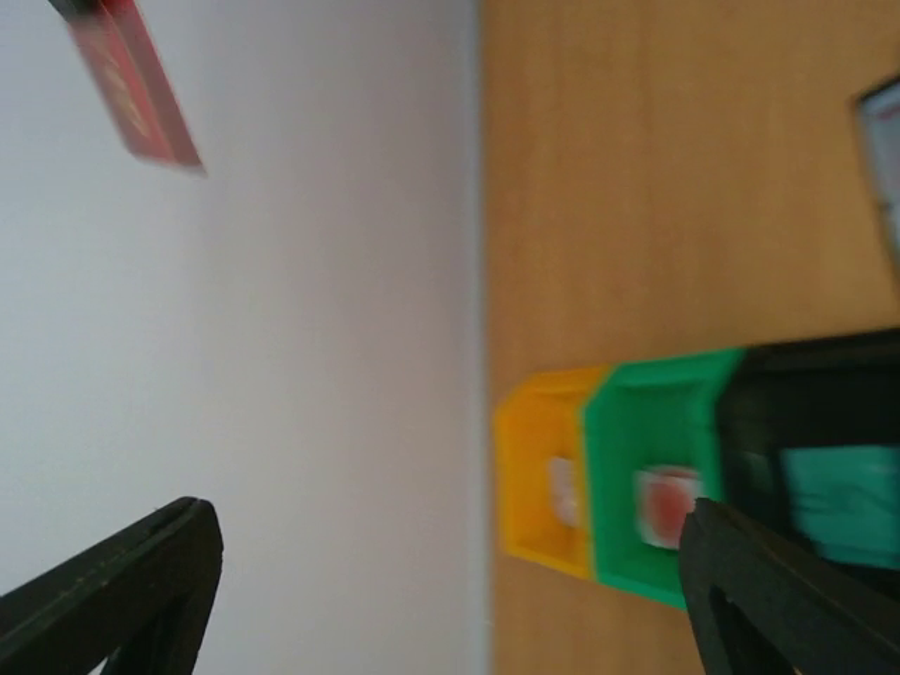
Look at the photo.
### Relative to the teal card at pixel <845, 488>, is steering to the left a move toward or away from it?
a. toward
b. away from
b

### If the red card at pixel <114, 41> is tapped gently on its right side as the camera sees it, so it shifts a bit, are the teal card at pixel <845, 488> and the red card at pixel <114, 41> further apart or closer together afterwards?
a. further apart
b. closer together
a

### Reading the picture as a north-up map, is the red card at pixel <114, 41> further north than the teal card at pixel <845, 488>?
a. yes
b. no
a

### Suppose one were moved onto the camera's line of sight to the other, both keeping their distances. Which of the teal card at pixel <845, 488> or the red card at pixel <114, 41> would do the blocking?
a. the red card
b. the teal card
a

